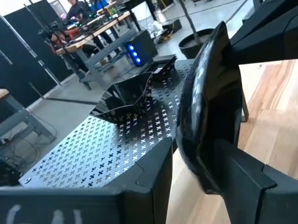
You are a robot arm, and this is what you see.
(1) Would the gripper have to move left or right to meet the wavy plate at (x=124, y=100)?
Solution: Easy: left.
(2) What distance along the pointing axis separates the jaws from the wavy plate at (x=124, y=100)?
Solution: Around 23.0 cm to go.
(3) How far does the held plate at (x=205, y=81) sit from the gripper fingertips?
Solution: It's 3.6 cm.
